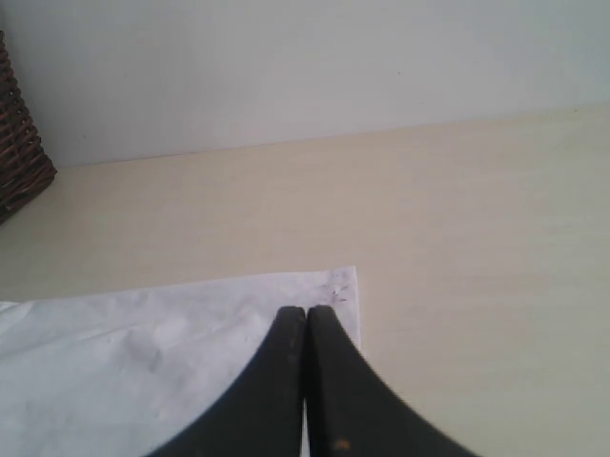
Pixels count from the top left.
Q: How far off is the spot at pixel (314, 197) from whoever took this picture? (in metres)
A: 0.53 metres
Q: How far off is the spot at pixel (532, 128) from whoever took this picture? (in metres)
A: 0.62 metres
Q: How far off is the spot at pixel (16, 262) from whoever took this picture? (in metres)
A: 0.49 metres
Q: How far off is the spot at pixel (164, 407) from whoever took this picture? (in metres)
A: 0.30 metres
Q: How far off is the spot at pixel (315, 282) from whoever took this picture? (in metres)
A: 0.40 metres
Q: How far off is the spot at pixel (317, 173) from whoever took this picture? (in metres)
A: 0.58 metres
